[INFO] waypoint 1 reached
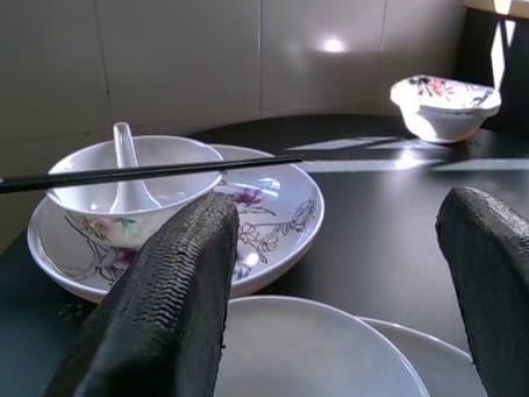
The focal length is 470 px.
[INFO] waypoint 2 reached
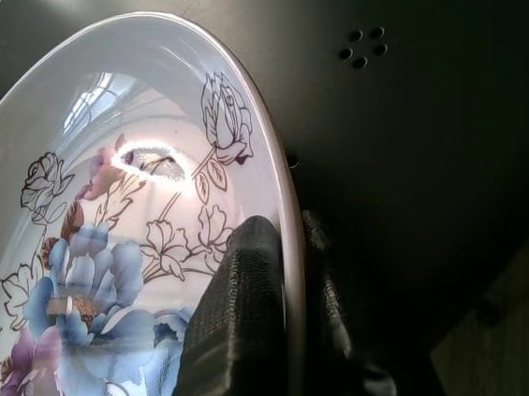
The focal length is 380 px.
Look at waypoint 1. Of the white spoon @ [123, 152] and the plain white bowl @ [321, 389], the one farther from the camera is the white spoon.
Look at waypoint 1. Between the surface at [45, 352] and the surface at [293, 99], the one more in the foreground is the surface at [45, 352].
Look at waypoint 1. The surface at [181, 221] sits 8 centimetres from the camera.
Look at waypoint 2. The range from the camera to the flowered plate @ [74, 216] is 16 centimetres.
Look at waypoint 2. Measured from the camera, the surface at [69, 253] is 16 centimetres away.
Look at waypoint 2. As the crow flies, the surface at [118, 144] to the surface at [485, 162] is 14 centimetres.
